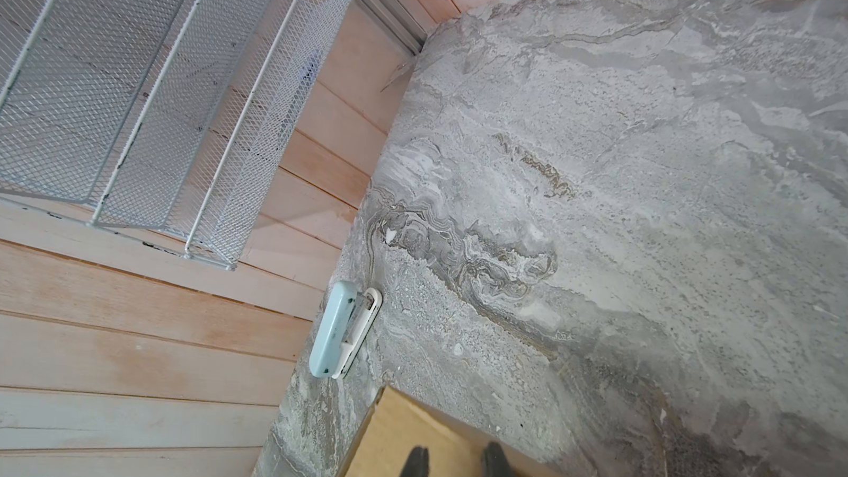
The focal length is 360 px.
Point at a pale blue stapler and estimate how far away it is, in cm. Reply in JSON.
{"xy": [345, 330], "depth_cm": 39.8}
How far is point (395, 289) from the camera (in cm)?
40.6
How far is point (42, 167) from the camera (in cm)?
33.8
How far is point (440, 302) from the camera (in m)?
0.353
